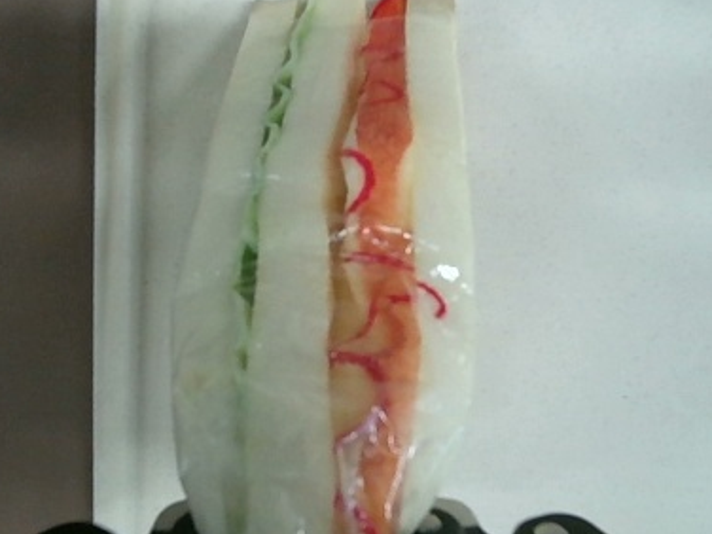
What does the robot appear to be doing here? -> It seems to be picking up or handling a wrapped food item over a white surface.
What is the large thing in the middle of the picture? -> It looks like a sandwich in clear plastic wrap.
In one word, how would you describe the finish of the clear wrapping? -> Shiny
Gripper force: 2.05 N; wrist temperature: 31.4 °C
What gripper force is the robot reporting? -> The gripper force is 2.05 N.
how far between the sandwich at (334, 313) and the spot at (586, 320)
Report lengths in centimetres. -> 13.7 centimeters
